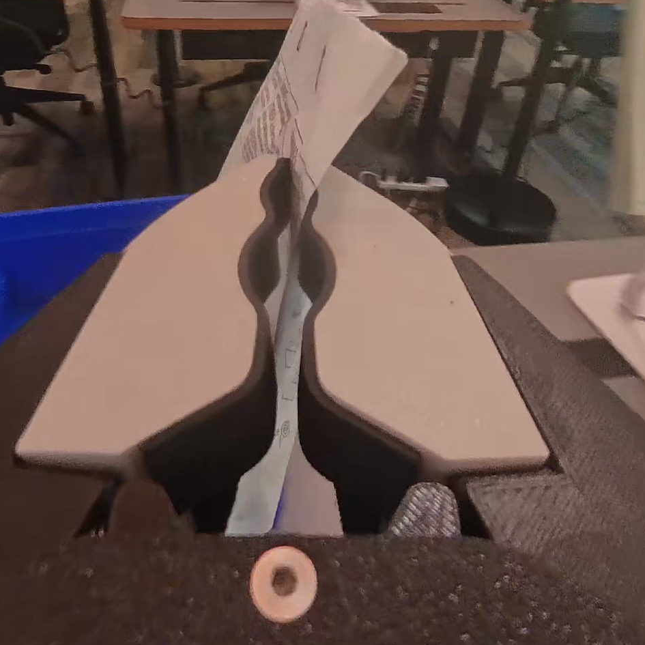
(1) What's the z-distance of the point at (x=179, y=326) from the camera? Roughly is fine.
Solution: 8 centimetres
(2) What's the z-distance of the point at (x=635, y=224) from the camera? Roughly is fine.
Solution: 201 centimetres
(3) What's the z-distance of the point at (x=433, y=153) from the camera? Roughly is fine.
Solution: 225 centimetres
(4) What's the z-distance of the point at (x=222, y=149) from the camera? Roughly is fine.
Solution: 215 centimetres
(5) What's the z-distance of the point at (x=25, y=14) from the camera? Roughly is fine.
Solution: 129 centimetres
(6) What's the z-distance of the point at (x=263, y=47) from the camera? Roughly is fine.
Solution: 150 centimetres
